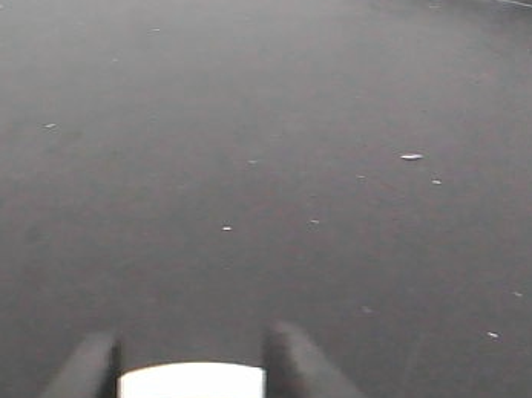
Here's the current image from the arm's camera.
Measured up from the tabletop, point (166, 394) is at 84 millimetres.
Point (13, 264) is 0 millimetres above the tabletop.
